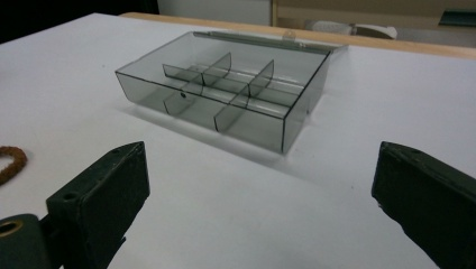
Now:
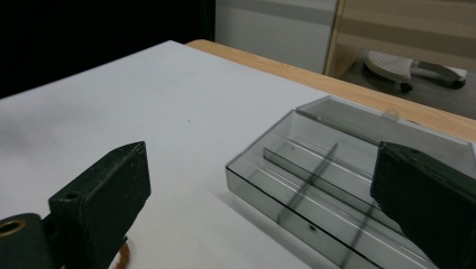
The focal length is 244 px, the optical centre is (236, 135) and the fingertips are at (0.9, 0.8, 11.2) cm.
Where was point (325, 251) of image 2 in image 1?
[211, 123]
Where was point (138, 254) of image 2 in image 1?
[36, 159]
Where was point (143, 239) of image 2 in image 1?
[43, 149]
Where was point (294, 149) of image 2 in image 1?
[199, 70]
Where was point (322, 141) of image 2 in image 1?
[217, 55]
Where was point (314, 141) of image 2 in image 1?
[215, 59]
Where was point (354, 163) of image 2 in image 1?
[248, 70]
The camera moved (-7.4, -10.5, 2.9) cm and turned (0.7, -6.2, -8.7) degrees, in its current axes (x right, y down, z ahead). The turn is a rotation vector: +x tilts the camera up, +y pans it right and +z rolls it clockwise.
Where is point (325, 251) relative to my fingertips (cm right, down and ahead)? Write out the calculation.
Same point in image 1: (211, 123)
Lens distortion: small
Without the rotation = (211, 123) rotated by (-0.7, 6.2, 8.7) degrees = (239, 124)
Shift in y = 124 - 251 = -127 px
Pixels from centre = 124 - 135 = -11 px
Depth = (focal length * move down - pixels from centre * move ahead) / shift = (244 * (-10.5) - (-11) * 2.9) / (-127) = (-2562 - (-31.9)) / (-127) = -2530.1 / (-127) = 19.9 cm
Right of the camera: about 7.2 cm
Down from the camera: about 9.6 cm
From the fingertips = (right, down, depth) - fingertips = (7.2, 9.6, 19.9) - (0.9, 0.8, 11.2) = (6.3, 8.8, 8.7) cm
Would closing now pinch that exact spot? no
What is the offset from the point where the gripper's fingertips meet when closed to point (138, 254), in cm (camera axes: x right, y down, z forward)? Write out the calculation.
Same point in image 1: (36, 159)
Lens distortion: small
Without the rotation = (36, 159) rotated by (-0.7, 6.2, 8.7) degrees = (75, 134)
Shift in y = 134 - 254 = -120 px
Pixels from centre = 134 - 135 = -1 px
Depth = (focal length * move down - pixels from centre * move ahead) / shift = (244 * (-10.5) - (-1) * 2.9) / (-120) = (-2562 - (-2.9)) / (-120) = -2559.1 / (-120) = 21.3 cm
Right of the camera: about -8.7 cm
Down from the camera: about 10.6 cm
From the fingertips = (right, down, depth) - fingertips = (-8.7, 10.6, 21.3) - (0.9, 0.8, 11.2) = (-9.6, 9.8, 10.1) cm
Would closing now pinch that exact spot? no
